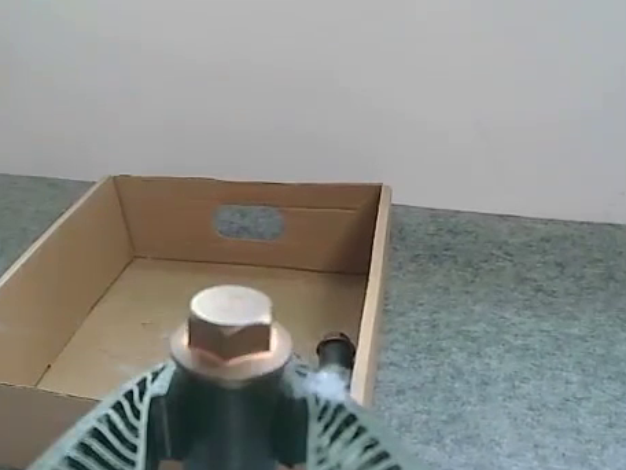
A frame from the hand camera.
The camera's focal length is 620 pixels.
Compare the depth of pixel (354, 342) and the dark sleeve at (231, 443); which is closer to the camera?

The dark sleeve at (231, 443)

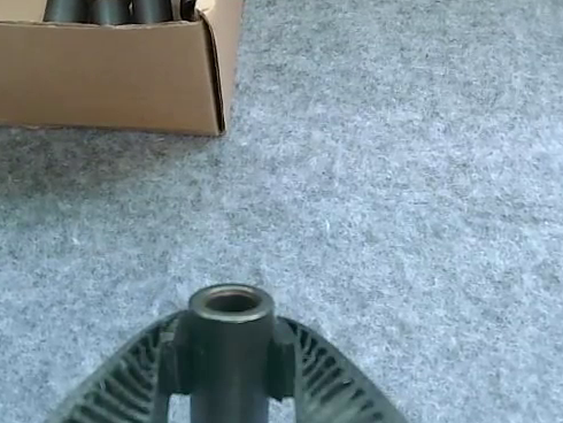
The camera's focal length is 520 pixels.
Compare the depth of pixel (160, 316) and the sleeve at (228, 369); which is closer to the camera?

The sleeve at (228, 369)

